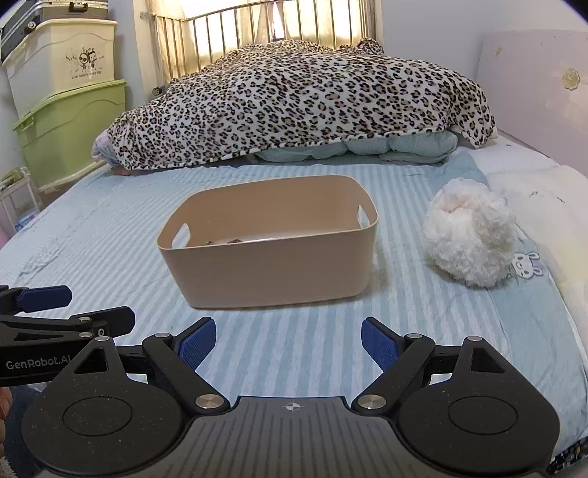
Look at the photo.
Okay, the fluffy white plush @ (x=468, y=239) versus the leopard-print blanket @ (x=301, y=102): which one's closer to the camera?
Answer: The fluffy white plush
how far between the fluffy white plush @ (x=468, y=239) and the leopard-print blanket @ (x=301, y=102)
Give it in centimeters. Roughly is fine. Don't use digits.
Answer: Sixty-two centimetres
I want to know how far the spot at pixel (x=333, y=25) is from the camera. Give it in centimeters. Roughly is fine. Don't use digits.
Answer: One hundred forty-three centimetres
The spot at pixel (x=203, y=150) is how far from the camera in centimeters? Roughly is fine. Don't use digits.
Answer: Eighty-five centimetres
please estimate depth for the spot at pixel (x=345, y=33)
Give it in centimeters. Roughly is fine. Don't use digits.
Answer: One hundred forty-five centimetres
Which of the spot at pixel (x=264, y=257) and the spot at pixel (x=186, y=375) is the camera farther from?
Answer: The spot at pixel (x=264, y=257)
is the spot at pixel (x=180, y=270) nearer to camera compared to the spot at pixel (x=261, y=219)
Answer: Yes
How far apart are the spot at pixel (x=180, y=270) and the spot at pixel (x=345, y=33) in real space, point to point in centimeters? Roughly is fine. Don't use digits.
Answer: Two hundred four centimetres
